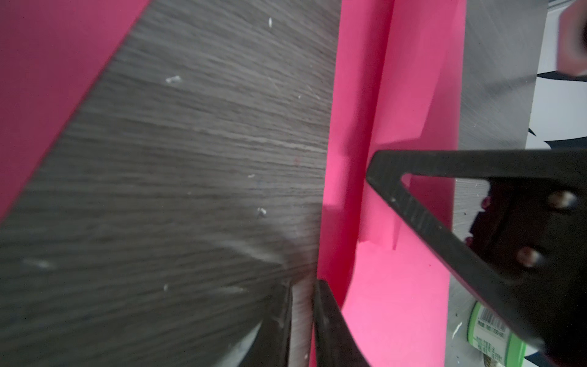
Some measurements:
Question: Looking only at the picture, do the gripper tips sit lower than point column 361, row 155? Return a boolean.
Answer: true

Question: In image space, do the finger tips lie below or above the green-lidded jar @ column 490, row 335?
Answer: above

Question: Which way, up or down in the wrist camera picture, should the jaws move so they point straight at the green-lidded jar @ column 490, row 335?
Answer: down

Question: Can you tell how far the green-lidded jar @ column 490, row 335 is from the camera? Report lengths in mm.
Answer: 284

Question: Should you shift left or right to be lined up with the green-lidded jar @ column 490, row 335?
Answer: right

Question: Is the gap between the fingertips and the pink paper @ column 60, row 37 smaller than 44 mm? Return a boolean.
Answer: false

